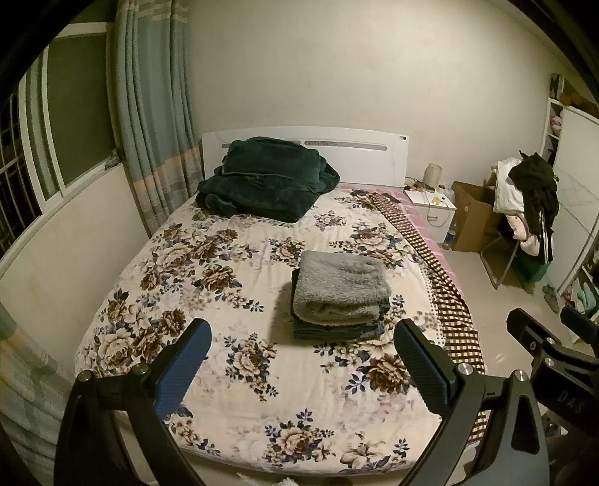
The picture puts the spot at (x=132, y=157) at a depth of 118 cm.
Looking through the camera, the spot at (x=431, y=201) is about 191 cm away.
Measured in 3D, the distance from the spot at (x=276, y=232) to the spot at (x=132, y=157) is 117 cm.
